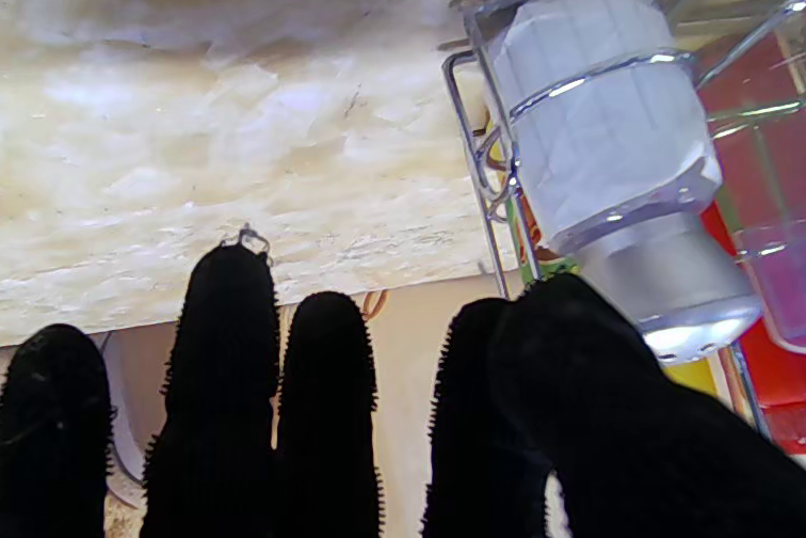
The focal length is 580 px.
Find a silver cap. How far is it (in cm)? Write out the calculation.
Location: (658, 268)
Opposite edges: (624, 226), (723, 346)
Span in the image = √((723 - 624)² + (346 - 226)²) = 156 px
Physical span ≈ 3.4 cm
Distance from the camera = focal length × physical span / span in the image = 580 × 3.4 / 156 = 12.6 cm
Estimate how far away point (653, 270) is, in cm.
12.7
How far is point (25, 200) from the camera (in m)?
0.20
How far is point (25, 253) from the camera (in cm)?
24.3
